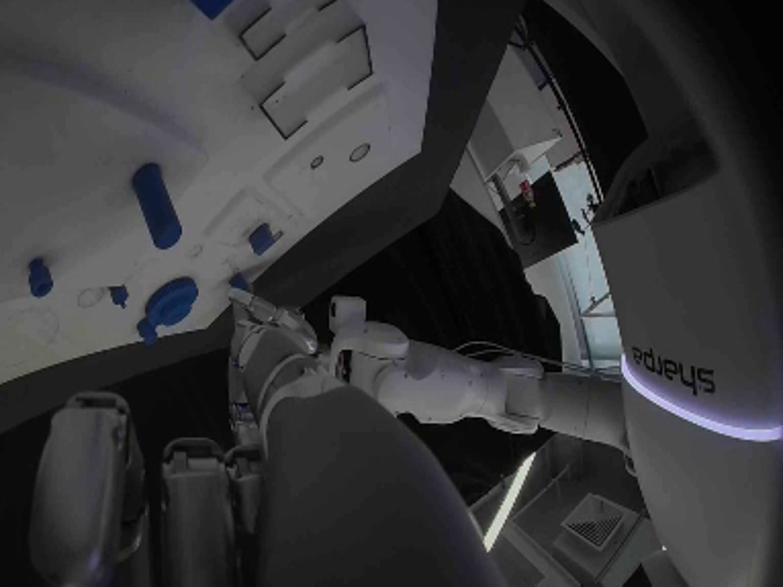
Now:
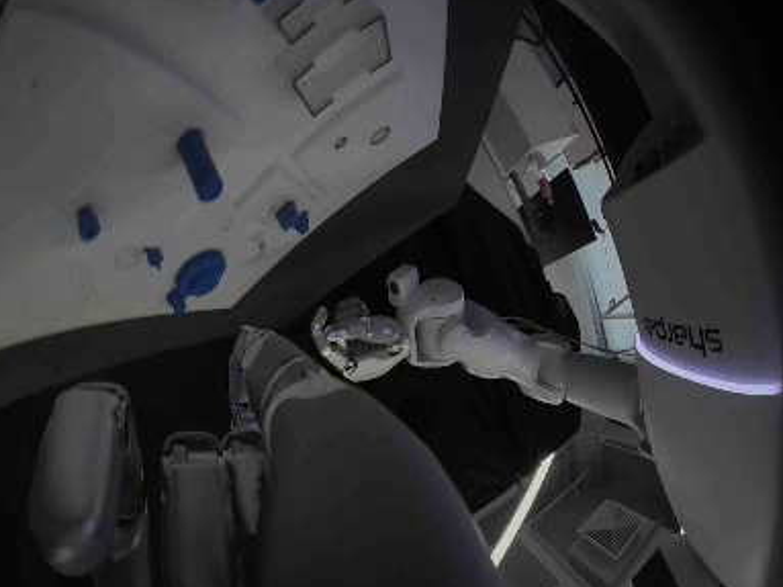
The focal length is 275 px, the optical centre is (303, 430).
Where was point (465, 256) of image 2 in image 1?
[445, 261]
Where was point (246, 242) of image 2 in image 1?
[218, 266]
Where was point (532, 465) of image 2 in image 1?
[514, 464]
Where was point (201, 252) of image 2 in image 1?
[170, 281]
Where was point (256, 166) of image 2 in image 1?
[224, 192]
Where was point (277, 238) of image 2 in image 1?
[250, 260]
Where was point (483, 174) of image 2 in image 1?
[465, 179]
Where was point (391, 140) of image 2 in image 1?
[371, 155]
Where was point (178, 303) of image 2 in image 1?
[149, 333]
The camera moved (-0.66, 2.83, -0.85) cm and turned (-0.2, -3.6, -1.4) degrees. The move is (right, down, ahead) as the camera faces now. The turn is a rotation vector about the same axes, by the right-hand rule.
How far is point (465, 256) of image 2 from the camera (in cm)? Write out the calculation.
Same point in image 1: (445, 261)
Lens distortion: too large to triangulate
Estimated depth ≈ 108.4 cm
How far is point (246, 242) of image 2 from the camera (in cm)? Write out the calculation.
Same point in image 1: (218, 266)
Lens distortion: too large to triangulate
Estimated depth ≈ 29.2 cm
